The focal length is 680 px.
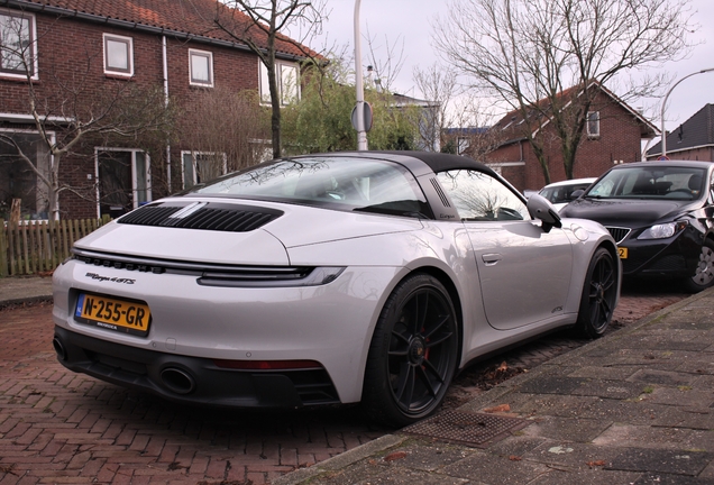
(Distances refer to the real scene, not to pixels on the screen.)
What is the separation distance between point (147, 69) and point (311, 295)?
1656 cm

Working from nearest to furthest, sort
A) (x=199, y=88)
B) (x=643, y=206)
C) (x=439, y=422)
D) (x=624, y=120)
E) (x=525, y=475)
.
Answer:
(x=525, y=475)
(x=439, y=422)
(x=643, y=206)
(x=199, y=88)
(x=624, y=120)

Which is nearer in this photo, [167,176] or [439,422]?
[439,422]

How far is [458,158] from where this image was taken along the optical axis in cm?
427

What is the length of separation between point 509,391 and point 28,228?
28.6 ft

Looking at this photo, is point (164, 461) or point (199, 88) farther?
point (199, 88)

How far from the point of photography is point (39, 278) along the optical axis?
31.7 ft

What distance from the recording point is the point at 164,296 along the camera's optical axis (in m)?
2.80

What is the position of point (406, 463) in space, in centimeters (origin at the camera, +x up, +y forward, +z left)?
(-88, 270, -20)

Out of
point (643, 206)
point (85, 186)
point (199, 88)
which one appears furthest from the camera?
point (199, 88)

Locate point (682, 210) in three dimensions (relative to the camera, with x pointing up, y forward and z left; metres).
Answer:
(0.35, 7.50, -3.60)

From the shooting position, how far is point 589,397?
3441 millimetres

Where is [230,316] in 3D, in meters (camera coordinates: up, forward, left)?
(-0.29, 2.71, 0.51)

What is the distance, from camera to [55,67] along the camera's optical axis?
15.7 meters

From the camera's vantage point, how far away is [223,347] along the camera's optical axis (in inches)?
108

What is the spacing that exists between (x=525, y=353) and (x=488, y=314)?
1222 mm

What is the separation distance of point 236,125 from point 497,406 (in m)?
13.6

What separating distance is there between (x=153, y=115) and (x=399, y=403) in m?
13.3

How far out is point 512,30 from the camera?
23531 millimetres

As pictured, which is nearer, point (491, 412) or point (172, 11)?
point (491, 412)

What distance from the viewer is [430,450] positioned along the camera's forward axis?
2834 mm

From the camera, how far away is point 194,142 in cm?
1634

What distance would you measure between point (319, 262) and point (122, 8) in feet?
57.2
